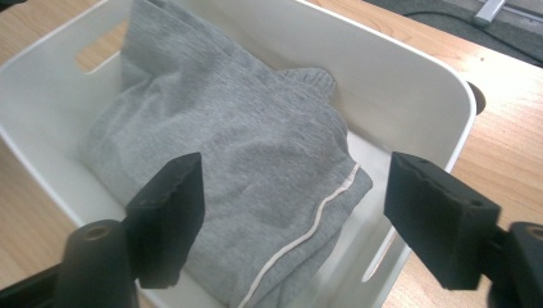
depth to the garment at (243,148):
198 mm
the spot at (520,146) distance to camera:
246 mm
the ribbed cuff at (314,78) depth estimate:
231 mm
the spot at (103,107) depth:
261 mm
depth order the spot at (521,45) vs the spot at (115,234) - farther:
the spot at (521,45)
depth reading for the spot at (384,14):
342 mm
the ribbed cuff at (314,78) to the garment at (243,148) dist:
86 mm
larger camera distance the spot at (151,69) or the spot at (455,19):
the spot at (455,19)
